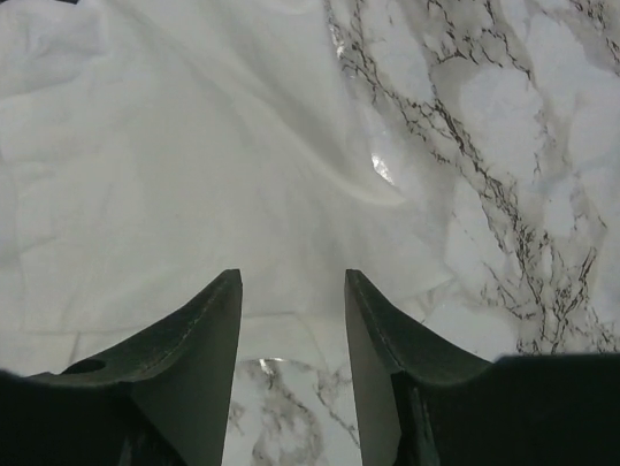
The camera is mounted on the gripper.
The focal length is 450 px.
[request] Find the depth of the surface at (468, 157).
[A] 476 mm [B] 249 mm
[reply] [B] 249 mm
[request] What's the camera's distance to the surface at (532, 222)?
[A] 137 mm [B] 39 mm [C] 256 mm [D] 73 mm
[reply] [C] 256 mm
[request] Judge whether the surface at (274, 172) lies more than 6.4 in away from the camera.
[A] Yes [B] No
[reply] [A] Yes
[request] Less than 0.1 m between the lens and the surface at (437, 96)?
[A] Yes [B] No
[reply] [B] No
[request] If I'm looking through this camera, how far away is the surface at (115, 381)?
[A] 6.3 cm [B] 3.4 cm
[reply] [A] 6.3 cm
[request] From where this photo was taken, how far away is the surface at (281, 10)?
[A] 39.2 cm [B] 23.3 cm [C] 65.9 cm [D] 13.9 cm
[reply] [B] 23.3 cm
